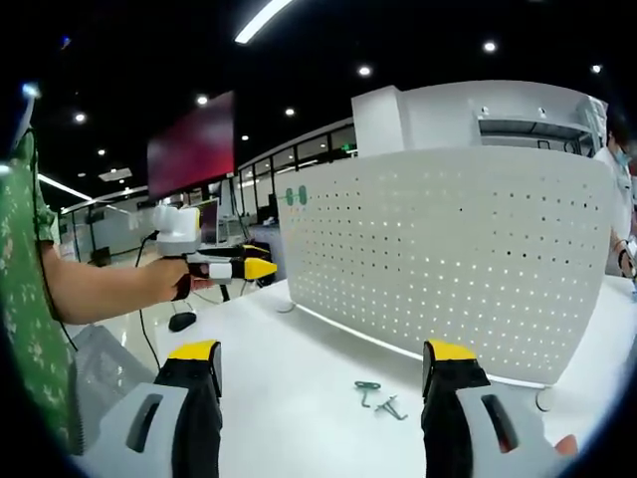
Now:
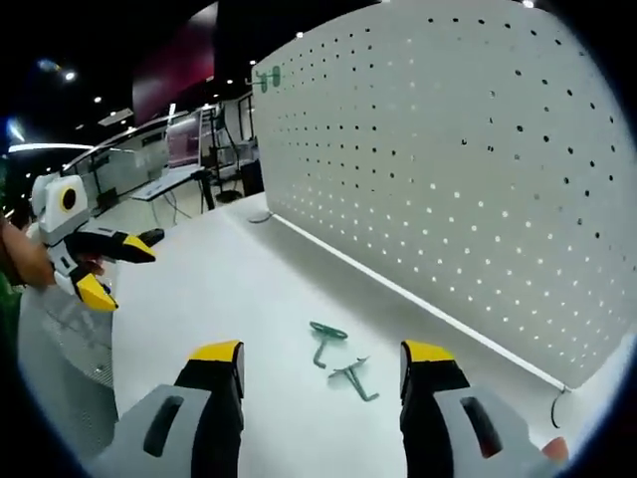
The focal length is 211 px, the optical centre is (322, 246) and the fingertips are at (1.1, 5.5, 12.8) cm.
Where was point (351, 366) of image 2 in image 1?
[387, 402]
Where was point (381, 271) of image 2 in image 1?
[396, 343]
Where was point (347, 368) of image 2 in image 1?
[385, 404]
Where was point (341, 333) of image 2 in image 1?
[376, 384]
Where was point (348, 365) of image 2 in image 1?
[385, 402]
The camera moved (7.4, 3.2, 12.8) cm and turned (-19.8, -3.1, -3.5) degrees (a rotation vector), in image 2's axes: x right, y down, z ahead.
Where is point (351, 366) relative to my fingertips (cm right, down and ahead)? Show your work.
Match in image 1: (387, 402)
Lens distortion: too large to triangulate
Estimated depth ≈ 17.5 cm
Right of the camera ≈ 2.8 cm
Down from the camera ≈ 11.5 cm
From the fingertips = (right, down, depth) - fingertips = (2.8, 11.5, 17.5) - (1.1, 5.5, 12.8) = (1.7, 6.0, 4.7) cm
Would the fingertips close on that exact spot? no
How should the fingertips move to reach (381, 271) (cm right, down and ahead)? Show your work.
Match in image 1: (396, 343)
Lens distortion: too large to triangulate
Estimated depth ≈ 28.6 cm
Right of the camera ≈ 8.4 cm
Down from the camera ≈ 3.5 cm
From the fingertips = (right, down, depth) - fingertips = (8.4, 3.5, 28.6) - (1.1, 5.5, 12.8) = (7.3, -2.0, 15.8) cm
Would the fingertips close on that exact spot? no
